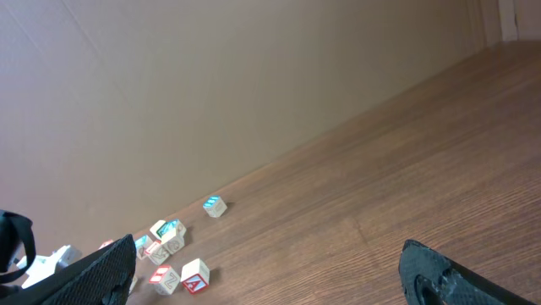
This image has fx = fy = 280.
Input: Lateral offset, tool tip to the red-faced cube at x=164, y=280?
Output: 15.7cm left
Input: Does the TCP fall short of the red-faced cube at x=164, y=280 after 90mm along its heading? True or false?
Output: true
